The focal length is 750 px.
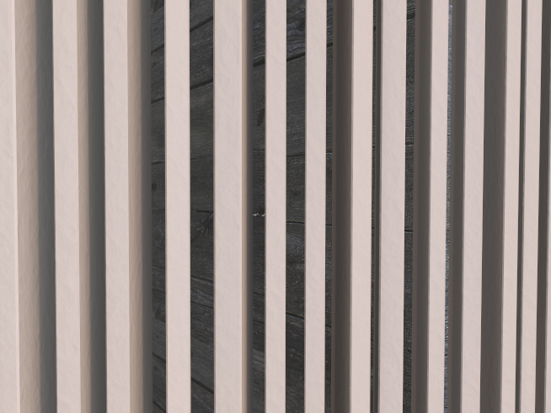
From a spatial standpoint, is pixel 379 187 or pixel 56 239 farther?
pixel 379 187

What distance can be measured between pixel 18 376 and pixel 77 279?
55mm

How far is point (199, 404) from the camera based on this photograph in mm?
2118

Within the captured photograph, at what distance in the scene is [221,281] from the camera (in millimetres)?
433

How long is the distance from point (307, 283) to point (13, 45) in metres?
0.21

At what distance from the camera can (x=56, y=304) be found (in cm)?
39

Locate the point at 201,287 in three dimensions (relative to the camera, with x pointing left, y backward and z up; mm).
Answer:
(204, -2091, -225)

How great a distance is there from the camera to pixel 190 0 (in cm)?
215

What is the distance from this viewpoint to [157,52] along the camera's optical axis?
8.02 ft

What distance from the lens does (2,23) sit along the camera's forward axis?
0.38m

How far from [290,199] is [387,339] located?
3.67 feet

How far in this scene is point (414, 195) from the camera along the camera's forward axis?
549 mm

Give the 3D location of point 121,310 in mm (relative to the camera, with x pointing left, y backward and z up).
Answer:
(82, -405, -56)

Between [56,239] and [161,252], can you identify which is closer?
[56,239]

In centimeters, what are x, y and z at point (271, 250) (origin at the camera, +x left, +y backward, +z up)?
(0, -44, -3)

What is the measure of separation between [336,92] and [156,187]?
78.9 inches

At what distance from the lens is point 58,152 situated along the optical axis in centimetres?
39

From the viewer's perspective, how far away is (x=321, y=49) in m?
0.45

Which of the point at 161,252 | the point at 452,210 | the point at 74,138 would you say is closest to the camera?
the point at 74,138

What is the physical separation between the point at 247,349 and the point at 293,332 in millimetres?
1138

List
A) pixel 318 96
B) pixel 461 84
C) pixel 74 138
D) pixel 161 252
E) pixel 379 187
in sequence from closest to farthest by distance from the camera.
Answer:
pixel 74 138, pixel 318 96, pixel 379 187, pixel 461 84, pixel 161 252

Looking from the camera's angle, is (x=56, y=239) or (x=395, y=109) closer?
(x=56, y=239)

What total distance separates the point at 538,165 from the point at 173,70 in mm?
275
